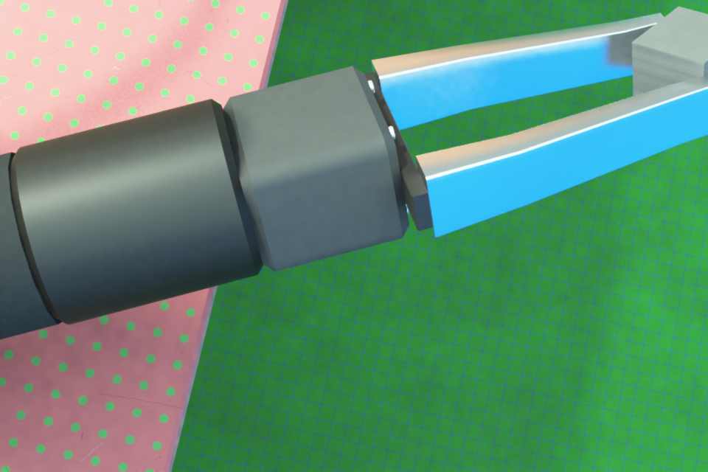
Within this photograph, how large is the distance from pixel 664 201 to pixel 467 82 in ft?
2.582

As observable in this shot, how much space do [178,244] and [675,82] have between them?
0.192 meters

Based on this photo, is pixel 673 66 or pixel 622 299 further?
pixel 622 299

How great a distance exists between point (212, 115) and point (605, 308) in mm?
826

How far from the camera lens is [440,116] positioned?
19.17 inches

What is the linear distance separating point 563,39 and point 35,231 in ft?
0.699

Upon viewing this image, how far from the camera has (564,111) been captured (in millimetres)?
1229

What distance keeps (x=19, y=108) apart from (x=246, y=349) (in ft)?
2.052

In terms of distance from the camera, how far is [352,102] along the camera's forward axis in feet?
1.449

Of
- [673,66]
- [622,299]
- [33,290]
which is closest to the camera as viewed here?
[33,290]

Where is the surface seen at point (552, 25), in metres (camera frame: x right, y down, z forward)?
(0.204, -0.216, 1.246)

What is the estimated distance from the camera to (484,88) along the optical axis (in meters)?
0.482

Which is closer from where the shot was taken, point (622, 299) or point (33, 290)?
point (33, 290)

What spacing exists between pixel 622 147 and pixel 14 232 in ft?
0.705

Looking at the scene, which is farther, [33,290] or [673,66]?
[673,66]

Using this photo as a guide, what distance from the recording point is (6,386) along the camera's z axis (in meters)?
0.526

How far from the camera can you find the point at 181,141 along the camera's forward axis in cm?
42.3

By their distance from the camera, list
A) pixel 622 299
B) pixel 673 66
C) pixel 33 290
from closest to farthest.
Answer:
pixel 33 290 → pixel 673 66 → pixel 622 299

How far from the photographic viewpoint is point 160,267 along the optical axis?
1.394 feet

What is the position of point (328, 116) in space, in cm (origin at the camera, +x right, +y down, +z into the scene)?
(-0.9, -4.3, 43.7)

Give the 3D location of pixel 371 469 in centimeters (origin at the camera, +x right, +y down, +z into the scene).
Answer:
(1.6, 21.9, 114.1)

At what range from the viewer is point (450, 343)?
1.171 metres

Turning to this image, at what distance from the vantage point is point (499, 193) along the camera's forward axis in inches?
16.81
